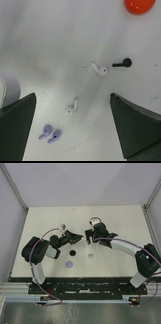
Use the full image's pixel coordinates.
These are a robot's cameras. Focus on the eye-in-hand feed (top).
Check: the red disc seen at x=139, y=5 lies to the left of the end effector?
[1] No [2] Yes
1
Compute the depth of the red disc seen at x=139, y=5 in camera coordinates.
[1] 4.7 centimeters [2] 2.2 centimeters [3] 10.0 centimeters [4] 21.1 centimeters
4
